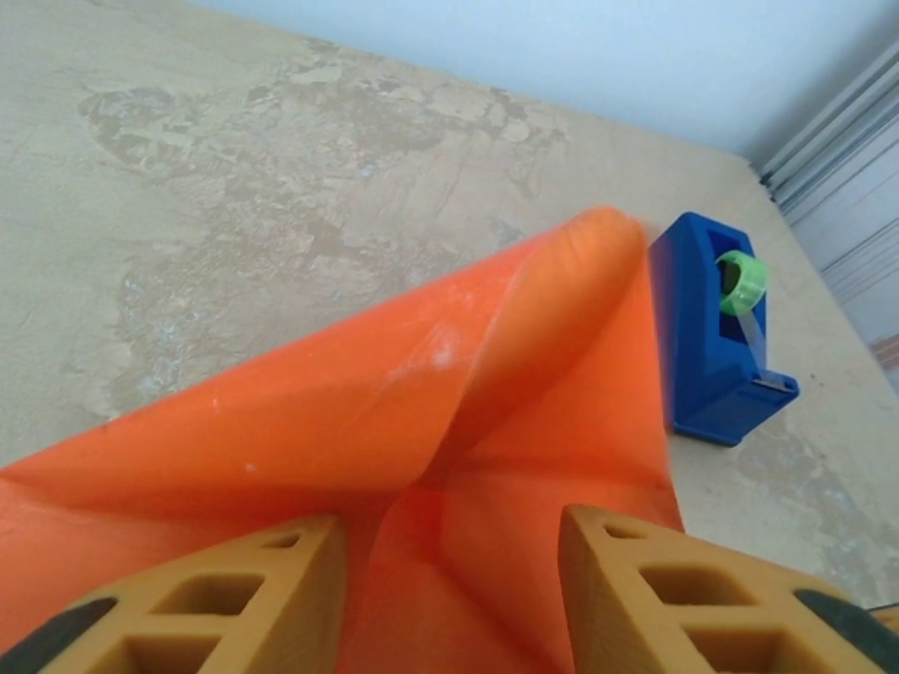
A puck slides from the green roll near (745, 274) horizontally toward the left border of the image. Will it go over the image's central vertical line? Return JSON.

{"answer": "yes"}

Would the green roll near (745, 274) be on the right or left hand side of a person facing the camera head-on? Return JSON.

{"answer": "left"}

